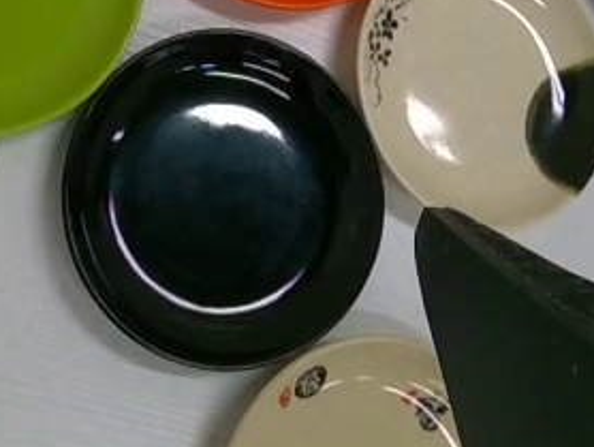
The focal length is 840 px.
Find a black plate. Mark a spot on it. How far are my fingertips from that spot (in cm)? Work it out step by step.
Where the fingertips would meet: at (165, 225), depth ≈ 14.9 cm
Black plate: at (223, 180), depth ≈ 37.8 cm
Forward = object depth - fingertip depth = 37.8 - 14.9 = 22.9 cm
Right of the fingertips ≈ 1.7 cm
Down from the fingertips ≈ 0.5 cm
Distance = √(forward² + right² + down²) = √(22.9² + 1.7² + 0.5²) = 23.0 cm
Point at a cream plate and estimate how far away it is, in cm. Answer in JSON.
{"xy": [483, 73], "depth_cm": 43.4}
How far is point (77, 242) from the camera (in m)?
0.347
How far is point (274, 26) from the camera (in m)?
0.402
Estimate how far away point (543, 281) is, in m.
0.104
